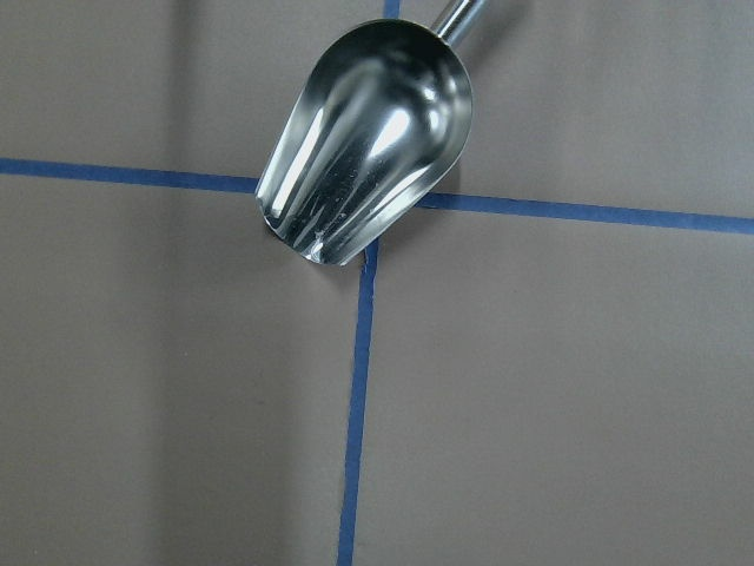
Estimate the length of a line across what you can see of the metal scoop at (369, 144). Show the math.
True size ≈ 15.0 cm
Opposite edges: (312, 260), (427, 29)
Size in the image = √((427 - 312)² + (260 - 29)²) = 258 px
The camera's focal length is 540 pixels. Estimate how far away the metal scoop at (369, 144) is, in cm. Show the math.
Depth = focal length × true size / size in the image = 540 × 15.0 / 258 = 31.4 cm
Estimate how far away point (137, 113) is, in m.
0.35
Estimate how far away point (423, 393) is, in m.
0.35
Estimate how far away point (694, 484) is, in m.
0.35
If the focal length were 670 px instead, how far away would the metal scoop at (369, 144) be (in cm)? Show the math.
Depth = focal length × true size / size in the image = 670 × 15.0 / 258 = 39.0 cm
